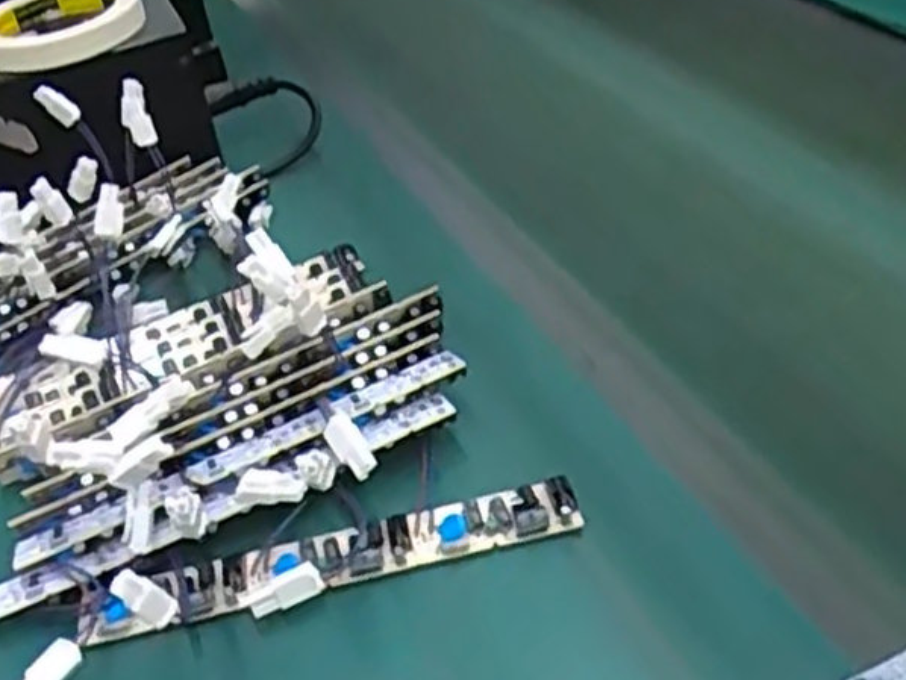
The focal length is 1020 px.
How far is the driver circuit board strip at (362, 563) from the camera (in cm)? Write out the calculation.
Edges: (78, 625), (578, 507)
Real size ≈ 19.4 cm
Apparent size = √((578 − 78)² + (625 − 507)²) = 514 px
Depth = focal length × real size ÷ apparent size = 1020 × 19.4 ÷ 514 = 38.5 cm
